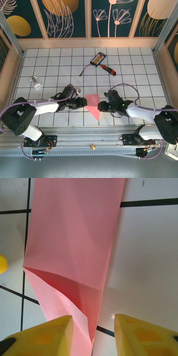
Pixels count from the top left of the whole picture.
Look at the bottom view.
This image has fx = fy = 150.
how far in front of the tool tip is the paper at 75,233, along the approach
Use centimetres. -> 6.3
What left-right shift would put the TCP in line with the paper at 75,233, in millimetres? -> 15 left
